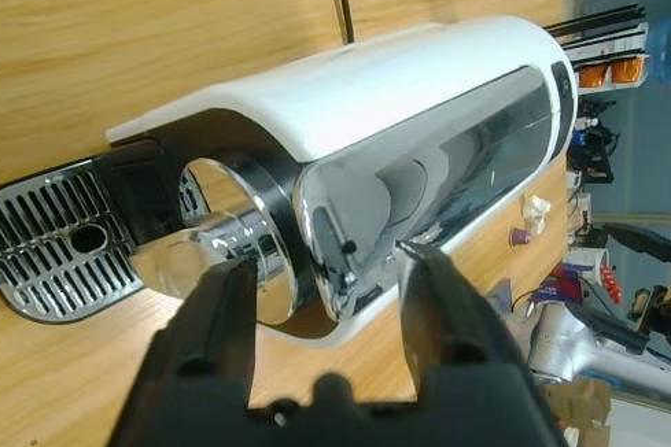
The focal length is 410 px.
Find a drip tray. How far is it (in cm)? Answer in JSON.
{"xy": [51, 240], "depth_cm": 22.9}
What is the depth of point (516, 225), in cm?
71.1
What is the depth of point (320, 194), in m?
0.113
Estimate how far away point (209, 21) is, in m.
0.294
